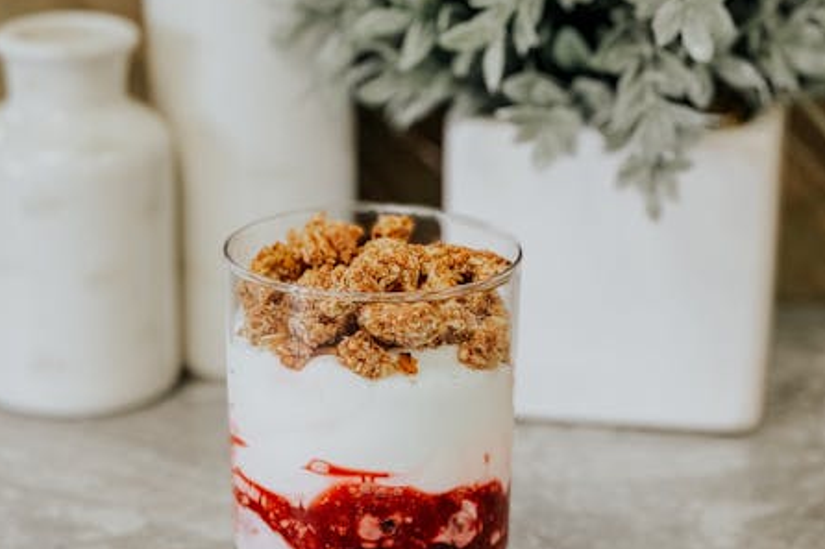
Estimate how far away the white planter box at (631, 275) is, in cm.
79.6
